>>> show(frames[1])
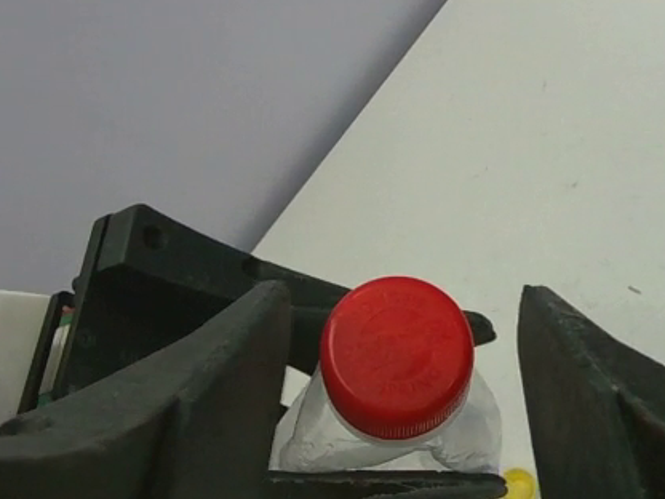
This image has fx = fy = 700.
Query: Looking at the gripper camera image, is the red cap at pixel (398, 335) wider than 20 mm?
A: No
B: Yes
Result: B
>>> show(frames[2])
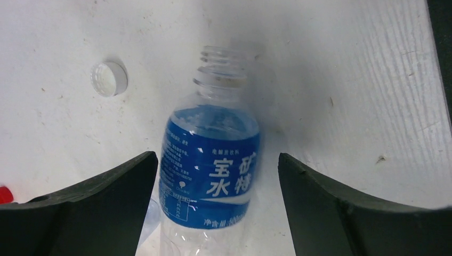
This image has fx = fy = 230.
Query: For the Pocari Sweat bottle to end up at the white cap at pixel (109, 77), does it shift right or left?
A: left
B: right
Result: A
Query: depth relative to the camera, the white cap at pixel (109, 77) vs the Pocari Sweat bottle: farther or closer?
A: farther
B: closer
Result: A
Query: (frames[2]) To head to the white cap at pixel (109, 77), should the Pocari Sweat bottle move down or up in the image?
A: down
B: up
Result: B
